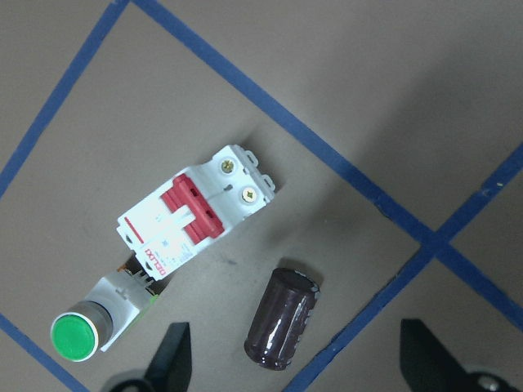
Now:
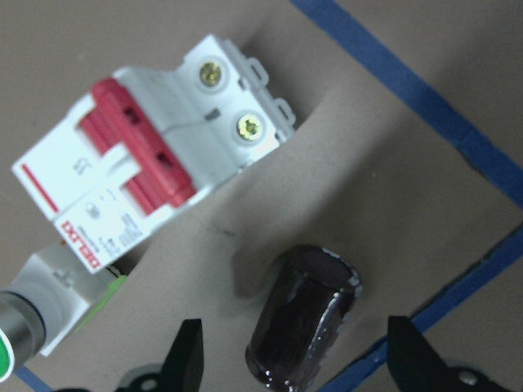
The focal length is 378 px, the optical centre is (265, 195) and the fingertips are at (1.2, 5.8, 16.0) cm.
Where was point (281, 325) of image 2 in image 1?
[269, 319]
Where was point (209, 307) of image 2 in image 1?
[217, 316]
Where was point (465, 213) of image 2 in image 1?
[383, 244]
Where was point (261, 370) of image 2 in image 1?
[257, 353]
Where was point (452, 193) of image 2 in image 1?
[373, 231]
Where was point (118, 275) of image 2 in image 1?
[154, 294]
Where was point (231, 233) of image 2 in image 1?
[233, 262]
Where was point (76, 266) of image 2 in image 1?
[129, 286]
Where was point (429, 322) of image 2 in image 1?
[367, 320]
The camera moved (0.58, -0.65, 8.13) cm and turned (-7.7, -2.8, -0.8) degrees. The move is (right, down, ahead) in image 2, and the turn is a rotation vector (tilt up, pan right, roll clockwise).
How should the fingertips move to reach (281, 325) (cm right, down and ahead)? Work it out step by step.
In image 1: (269, 319)
Lens distortion: small
With the camera's turn undone = (269, 319) rotated by (7.7, 2.8, 0.8) degrees = (286, 265)
Shift in y = 265 - 325 = -60 px
Pixels from centre = 265 - 195 = 70 px
Depth = (focal length * move down - pixels from centre * move ahead) / shift = (378 * (-0.65) - 70 * 8.13) / (-60) = (-245.7 - 569.1) / (-60) = -814.8 / (-60) = 13.6 cm
Right of the camera = (x - centre x) * depth / focal length = (281 - 265) * 13.6 / 378 = 0.6 cm
Down from the camera = (y - centre y) * depth / focal length = (325 - 195) * 13.6 / 378 = 4.7 cm
From the fingertips = (right, down, depth) - fingertips = (0.6, 4.7, 13.6) - (1.2, 5.8, 16.0) = (-0.6, -1.1, -2.4) cm
Between the fingers? maybe
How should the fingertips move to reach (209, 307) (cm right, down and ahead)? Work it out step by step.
In image 1: (217, 316)
Lens distortion: small
With the camera's turn undone = (217, 316) rotated by (7.7, 2.8, 0.8) degrees = (236, 261)
Shift in y = 261 - 307 = -46 px
Pixels from centre = 261 - 195 = 66 px
Depth = (focal length * move down - pixels from centre * move ahead) / shift = (378 * (-0.65) - 66 * 8.13) / (-46) = (-245.7 - 536.58) / (-46) = -782.28 / (-46) = 17.0 cm
Right of the camera = (x - centre x) * depth / focal length = (209 - 265) * 17.0 / 378 = -2.5 cm
Down from the camera = (y - centre y) * depth / focal length = (307 - 195) * 17.0 / 378 = 5.0 cm
From the fingertips = (right, down, depth) - fingertips = (-2.5, 5.0, 17.0) - (1.2, 5.8, 16.0) = (-3.7, -0.8, 1.0) cm
Between the fingers? maybe
